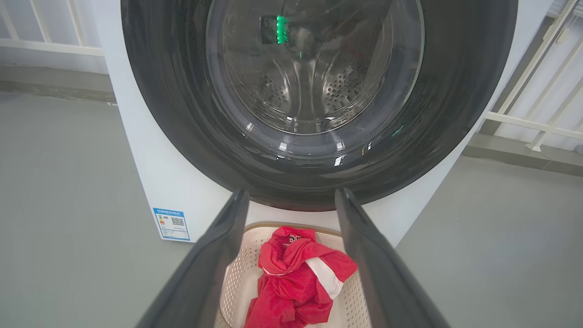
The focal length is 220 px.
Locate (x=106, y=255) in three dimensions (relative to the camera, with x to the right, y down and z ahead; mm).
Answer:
(-455, 240, 525)

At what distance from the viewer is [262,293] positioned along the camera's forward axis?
43.0 cm

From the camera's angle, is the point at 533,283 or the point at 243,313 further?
the point at 533,283

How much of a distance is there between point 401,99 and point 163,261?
62.2 centimetres

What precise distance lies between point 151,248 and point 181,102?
1.432 ft

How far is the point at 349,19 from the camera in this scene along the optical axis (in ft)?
0.97

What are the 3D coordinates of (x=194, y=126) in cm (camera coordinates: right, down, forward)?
(-15.2, -4.9, 34.4)

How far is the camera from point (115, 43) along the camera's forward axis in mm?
307

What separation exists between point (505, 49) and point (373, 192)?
262 mm

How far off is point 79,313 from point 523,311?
3.401 feet

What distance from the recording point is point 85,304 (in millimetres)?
435

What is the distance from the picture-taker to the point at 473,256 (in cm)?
65.5

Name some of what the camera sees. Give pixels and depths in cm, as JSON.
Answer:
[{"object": "door", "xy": [182, 114], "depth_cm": 33.3}, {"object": "clothes", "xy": [291, 278], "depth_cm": 42.4}]

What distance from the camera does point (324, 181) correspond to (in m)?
0.39

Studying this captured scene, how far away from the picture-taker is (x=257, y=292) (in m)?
0.48

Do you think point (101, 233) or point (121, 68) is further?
point (101, 233)

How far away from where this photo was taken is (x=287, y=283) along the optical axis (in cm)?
42.6

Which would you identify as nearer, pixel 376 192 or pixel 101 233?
pixel 376 192
